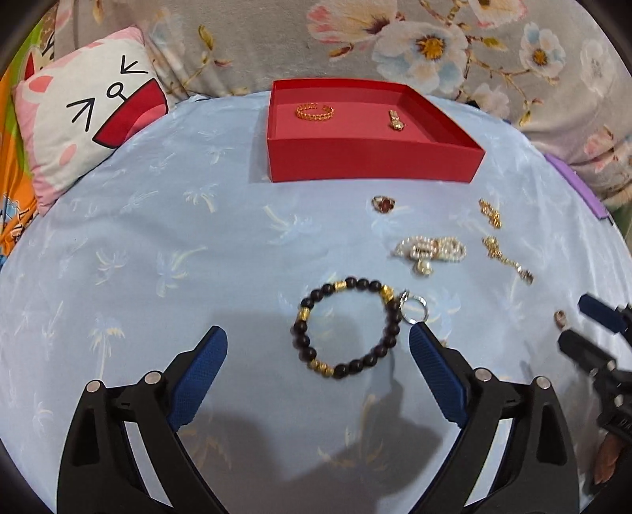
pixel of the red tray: (372, 162)
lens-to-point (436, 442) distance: 9.1 cm
